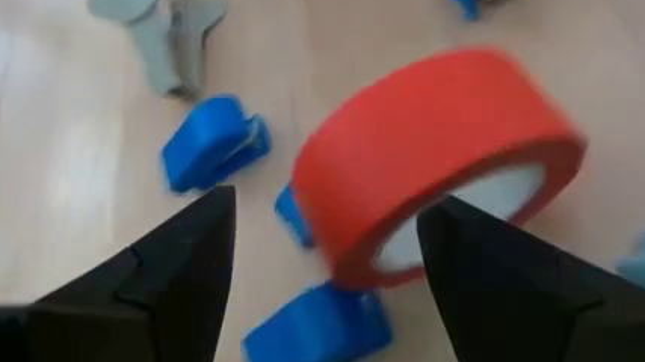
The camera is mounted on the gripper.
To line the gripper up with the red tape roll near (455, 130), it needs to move 0.019 m to the right.
